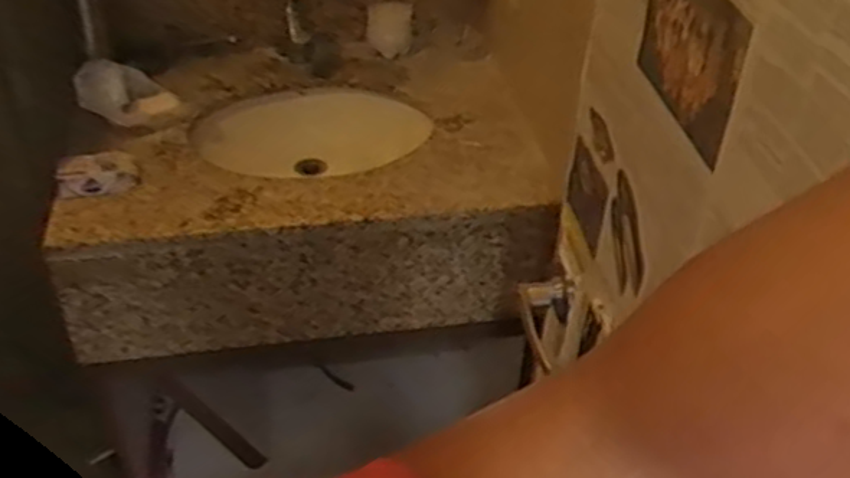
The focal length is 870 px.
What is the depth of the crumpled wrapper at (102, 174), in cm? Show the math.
Edge pixels: (56, 179), (139, 168)
Real size ~ 12.5 cm
Size in pixels = sqrt((139 - 56)**2 + (179 - 168)**2) = 84 px
Distance from the camera = focal length * real size / size in pixels = 870 * 12.5 / 84 = 129.5 cm
